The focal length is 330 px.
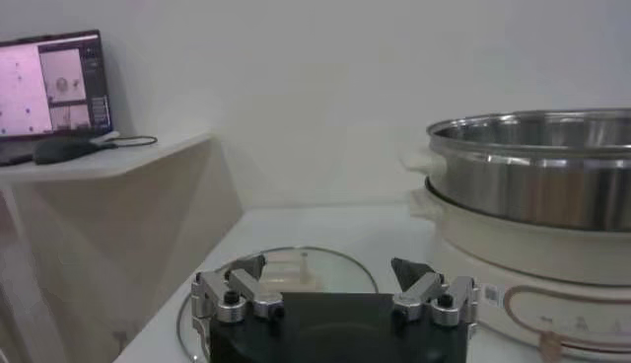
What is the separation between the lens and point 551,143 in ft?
1.64

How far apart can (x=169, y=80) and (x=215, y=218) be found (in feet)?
1.19

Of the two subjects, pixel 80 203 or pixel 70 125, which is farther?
pixel 80 203

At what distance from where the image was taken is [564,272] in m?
0.30

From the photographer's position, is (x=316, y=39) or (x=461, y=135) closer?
(x=461, y=135)

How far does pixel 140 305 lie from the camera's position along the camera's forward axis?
989mm

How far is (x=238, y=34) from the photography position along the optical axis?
2.429 feet

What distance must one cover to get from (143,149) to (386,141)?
0.51 meters

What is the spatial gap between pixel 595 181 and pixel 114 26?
968 mm

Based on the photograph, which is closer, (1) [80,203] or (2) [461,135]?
(2) [461,135]

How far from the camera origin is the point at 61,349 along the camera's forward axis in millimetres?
1075

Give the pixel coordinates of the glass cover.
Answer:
(296, 271)

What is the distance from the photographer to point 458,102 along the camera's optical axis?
0.70m

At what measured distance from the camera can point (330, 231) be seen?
0.69m

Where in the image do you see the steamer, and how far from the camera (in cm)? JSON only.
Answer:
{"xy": [537, 197], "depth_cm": 29.4}

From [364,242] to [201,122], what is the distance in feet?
1.64

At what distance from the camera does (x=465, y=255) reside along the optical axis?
0.38 metres

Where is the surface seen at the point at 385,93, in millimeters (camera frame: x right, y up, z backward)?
(156, 207, -720)

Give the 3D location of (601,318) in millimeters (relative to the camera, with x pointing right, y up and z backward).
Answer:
(261, -119, -294)
